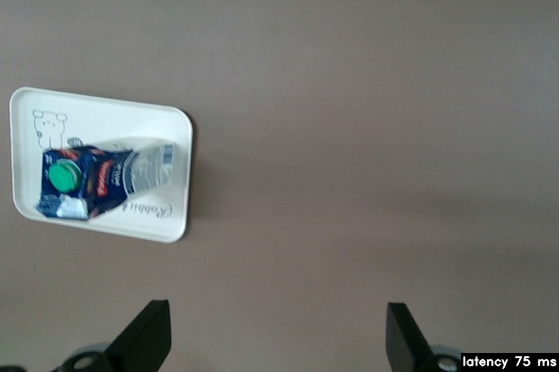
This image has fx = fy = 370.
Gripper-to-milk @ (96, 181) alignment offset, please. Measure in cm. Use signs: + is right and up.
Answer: (-23.1, +2.5)
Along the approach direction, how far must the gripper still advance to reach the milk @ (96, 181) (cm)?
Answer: 26.8
